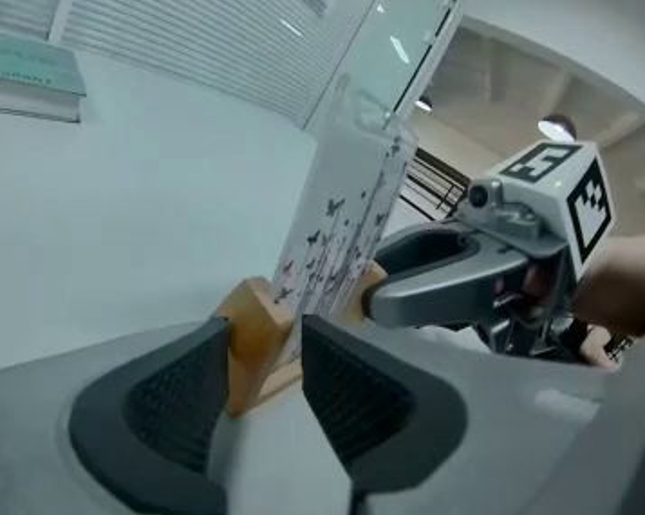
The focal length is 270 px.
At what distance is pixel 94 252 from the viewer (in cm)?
13.1

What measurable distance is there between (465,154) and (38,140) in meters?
6.424

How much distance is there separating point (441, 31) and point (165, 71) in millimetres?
2003

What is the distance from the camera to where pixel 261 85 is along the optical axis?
34.72 inches

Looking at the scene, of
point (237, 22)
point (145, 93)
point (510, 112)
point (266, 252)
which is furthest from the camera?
point (510, 112)

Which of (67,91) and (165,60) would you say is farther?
(165,60)

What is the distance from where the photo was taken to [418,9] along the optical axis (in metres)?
1.254

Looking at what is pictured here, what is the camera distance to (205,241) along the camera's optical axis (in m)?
0.201

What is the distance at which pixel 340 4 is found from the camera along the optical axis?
2.727ft

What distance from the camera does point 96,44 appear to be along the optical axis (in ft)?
1.320

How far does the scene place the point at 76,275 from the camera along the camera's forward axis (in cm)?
11.4

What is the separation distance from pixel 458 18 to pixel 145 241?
8.252 ft

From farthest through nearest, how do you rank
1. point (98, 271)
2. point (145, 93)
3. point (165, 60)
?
1. point (165, 60)
2. point (145, 93)
3. point (98, 271)

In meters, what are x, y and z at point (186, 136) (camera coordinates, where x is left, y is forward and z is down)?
(0.192, 0.330, -0.168)

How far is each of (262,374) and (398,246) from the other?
144 mm

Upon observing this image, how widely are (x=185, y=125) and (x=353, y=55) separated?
44.25 inches

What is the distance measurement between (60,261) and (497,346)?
287mm

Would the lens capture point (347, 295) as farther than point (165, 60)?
No

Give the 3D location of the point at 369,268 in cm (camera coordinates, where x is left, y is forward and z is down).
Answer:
(-2.7, 16.4, 0.7)

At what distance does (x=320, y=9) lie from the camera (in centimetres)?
79.3

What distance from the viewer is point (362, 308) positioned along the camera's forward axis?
16.8cm

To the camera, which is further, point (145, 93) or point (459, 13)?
point (459, 13)

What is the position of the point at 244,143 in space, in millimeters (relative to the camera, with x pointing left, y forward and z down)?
(138, 447, -203)
